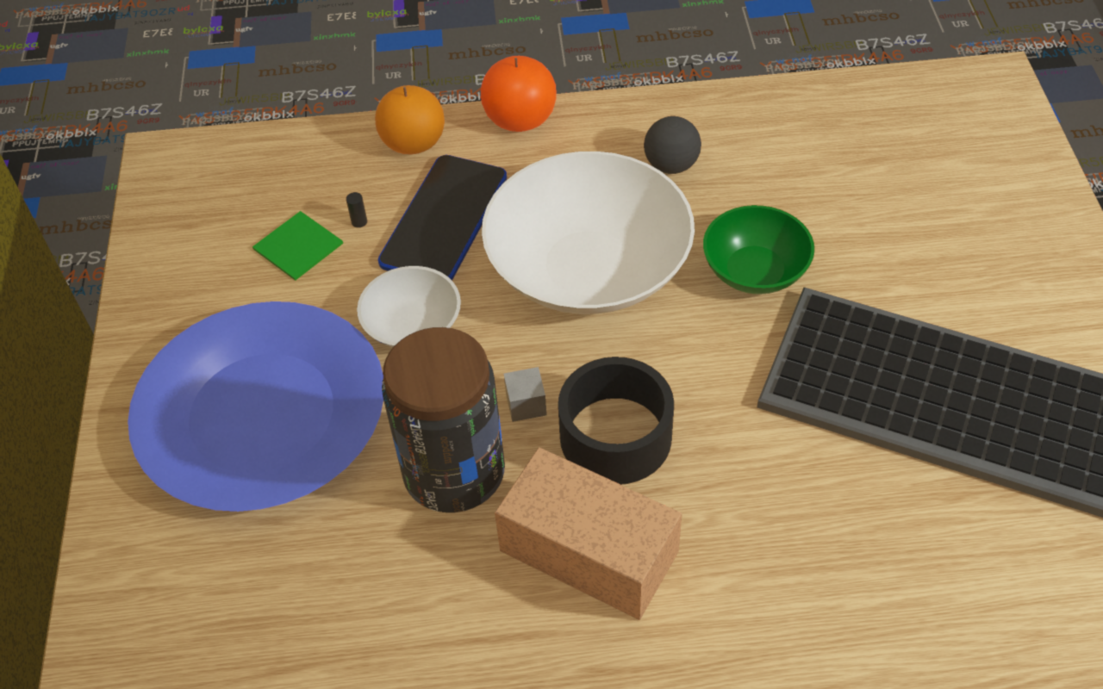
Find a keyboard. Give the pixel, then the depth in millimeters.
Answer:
(943, 398), 1033 millimeters

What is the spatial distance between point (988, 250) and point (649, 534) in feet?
1.49

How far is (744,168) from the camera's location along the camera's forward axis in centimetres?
122.2

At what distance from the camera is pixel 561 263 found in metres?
1.15

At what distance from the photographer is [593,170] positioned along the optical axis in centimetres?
117.5

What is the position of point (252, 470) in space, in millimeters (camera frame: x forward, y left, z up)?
(1030, 240, -101)

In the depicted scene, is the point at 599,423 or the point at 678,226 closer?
the point at 599,423

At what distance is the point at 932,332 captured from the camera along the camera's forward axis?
107.4 centimetres

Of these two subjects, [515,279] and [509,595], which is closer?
[509,595]

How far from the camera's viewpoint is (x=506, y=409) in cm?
106.2

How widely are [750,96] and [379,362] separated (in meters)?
0.48

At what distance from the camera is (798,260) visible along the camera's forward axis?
3.712ft

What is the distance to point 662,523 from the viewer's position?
3.031 ft

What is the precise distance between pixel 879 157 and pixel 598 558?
1.760 feet

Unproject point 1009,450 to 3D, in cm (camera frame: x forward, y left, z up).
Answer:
(100.1, -35.7, -8.3)

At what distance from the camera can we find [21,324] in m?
1.32

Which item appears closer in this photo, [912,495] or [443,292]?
[912,495]

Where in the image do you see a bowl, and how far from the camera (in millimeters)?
(588, 232), 1174 millimeters

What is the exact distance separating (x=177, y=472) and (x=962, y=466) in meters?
0.62
